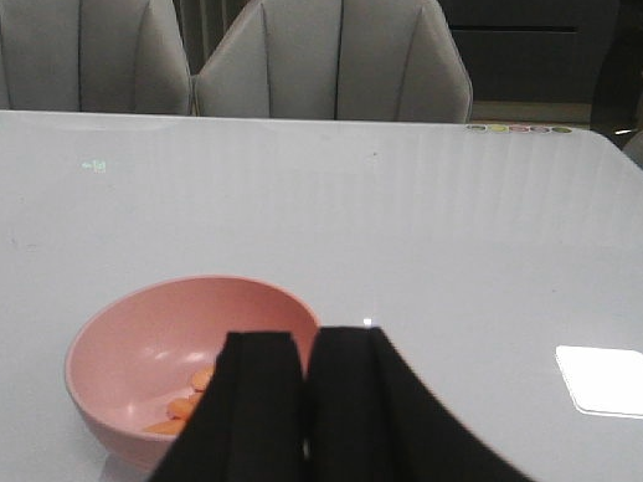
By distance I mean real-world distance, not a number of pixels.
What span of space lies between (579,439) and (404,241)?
240mm

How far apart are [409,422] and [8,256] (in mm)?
522

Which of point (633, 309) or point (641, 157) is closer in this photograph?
point (633, 309)

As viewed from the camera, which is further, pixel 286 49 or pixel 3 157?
pixel 286 49

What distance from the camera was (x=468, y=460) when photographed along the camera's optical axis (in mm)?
77

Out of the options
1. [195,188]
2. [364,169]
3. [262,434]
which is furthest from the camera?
[364,169]

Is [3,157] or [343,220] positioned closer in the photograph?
[343,220]

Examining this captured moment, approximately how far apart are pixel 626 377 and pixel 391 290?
6.66 inches

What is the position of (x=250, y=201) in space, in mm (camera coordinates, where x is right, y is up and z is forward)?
(-75, 41, 634)

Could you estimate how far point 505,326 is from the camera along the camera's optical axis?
0.460m

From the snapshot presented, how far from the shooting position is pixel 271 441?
0.274 ft

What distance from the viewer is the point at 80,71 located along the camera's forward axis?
45.77 inches

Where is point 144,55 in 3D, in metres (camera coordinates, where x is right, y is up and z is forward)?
(-0.323, 0.339, 1.090)

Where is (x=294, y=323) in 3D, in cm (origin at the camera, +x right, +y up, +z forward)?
(-1.6, -5.0, 37.1)

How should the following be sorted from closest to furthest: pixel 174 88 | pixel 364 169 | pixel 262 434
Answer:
pixel 262 434 → pixel 364 169 → pixel 174 88

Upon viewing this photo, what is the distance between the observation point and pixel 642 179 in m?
0.717

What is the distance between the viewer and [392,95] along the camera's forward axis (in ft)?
3.627

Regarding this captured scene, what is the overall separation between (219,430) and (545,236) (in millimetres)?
550

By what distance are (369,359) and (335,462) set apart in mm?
24

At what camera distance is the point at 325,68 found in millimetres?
1137

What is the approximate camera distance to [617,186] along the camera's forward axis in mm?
697

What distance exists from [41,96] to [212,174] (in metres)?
0.651

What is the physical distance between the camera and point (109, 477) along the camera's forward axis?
12.86 inches
